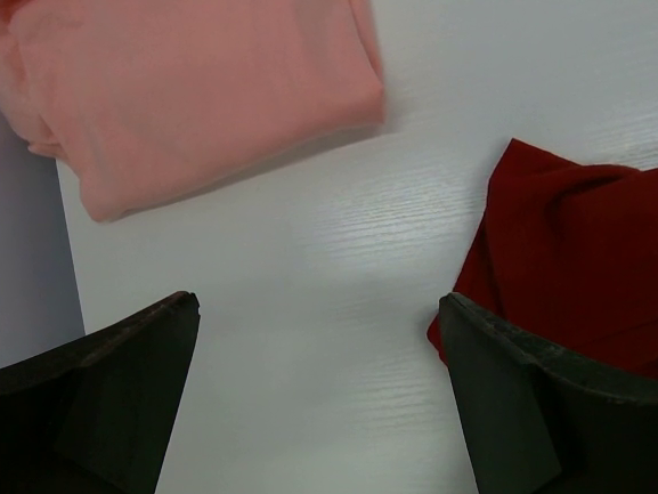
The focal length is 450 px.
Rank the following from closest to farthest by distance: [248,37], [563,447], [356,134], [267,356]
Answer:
[563,447]
[248,37]
[356,134]
[267,356]

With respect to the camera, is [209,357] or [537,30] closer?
[537,30]

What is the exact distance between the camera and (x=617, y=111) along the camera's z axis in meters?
0.22

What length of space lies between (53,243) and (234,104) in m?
0.20

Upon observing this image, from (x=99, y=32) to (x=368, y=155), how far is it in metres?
0.17

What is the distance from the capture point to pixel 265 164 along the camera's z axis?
0.28 meters

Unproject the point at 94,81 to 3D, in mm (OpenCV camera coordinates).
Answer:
(-141, -99, 267)

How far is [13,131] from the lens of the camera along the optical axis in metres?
0.33

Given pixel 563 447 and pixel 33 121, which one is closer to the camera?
pixel 563 447

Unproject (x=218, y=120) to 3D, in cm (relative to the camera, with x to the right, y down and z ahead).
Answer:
(-6.1, -7.0, 24.6)

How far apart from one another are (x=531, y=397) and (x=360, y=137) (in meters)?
0.20

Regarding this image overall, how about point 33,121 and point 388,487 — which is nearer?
point 388,487

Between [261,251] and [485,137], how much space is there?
0.15m

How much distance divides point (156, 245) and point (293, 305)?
0.10 metres

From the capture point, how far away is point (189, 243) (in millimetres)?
295

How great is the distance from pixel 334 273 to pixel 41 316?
22.4cm

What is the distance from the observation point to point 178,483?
0.999 ft

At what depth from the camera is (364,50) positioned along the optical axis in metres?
0.23

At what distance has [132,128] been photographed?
26.6cm

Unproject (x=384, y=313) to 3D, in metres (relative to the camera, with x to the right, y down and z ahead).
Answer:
(0.032, 0.038, 0.259)

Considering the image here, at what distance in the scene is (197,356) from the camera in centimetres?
29.7

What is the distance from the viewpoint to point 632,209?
0.624ft

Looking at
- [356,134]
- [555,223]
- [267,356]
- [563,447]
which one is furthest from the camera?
[267,356]
